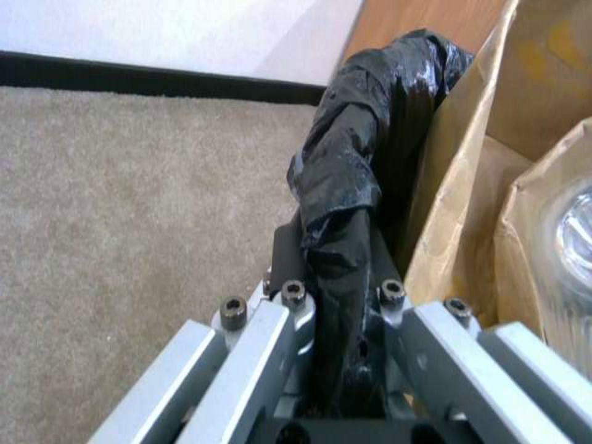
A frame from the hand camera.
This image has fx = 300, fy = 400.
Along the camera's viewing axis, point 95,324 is 40.8 centimetres out.
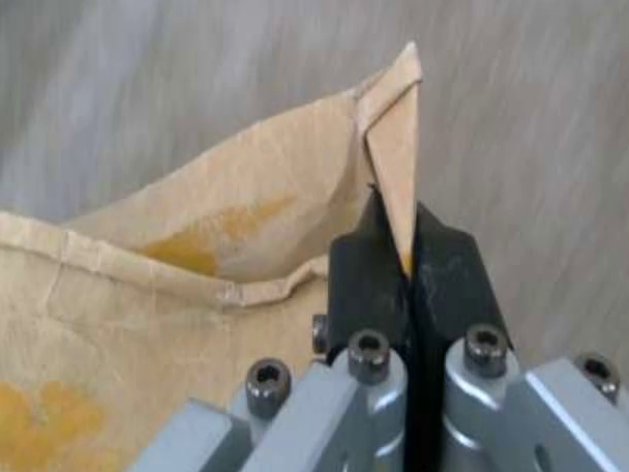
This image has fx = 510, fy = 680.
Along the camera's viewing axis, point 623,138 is 33.0 centimetres out.
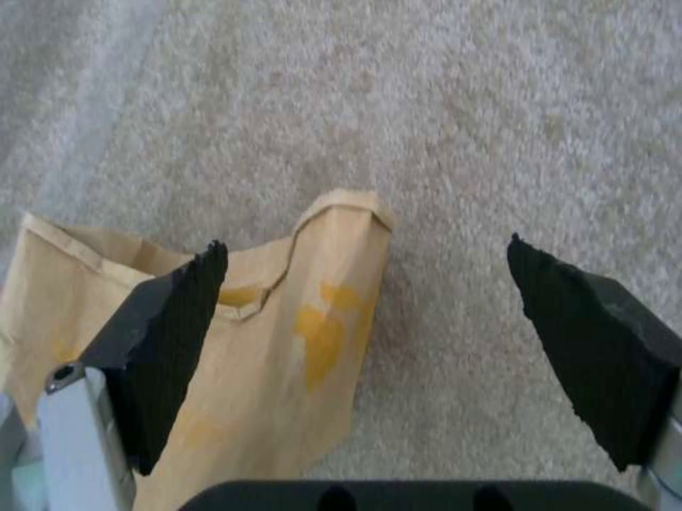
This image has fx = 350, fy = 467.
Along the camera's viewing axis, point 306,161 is 21.0 centimetres out.
